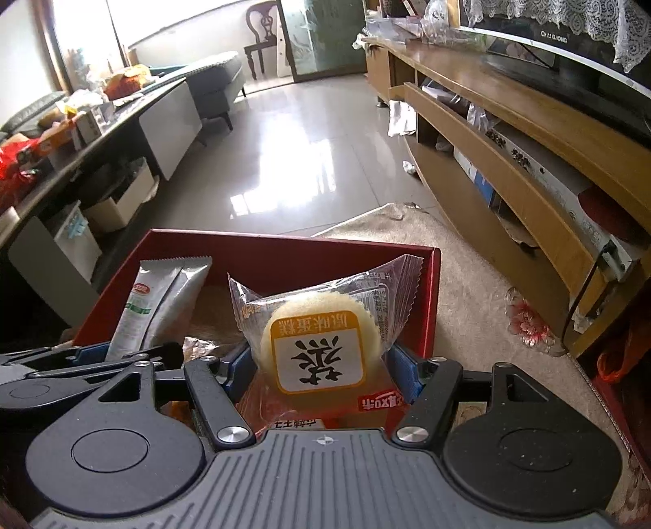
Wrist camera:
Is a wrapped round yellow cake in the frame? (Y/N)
Y

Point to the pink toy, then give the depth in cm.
Not in the image

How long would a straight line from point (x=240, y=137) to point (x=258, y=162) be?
38.7 centimetres

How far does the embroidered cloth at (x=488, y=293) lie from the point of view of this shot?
24.2 centimetres

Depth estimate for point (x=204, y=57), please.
254.3 centimetres

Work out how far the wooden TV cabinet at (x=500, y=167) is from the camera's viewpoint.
34.6 centimetres

